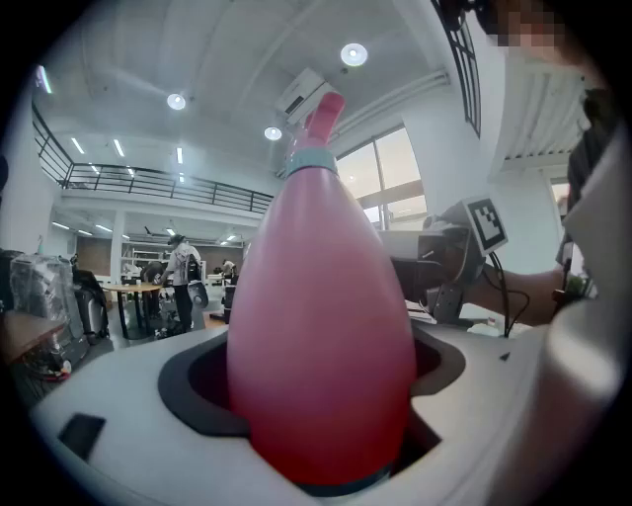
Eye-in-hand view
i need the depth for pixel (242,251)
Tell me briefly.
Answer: The camera sees pixel (242,251) at a depth of 565 centimeters.
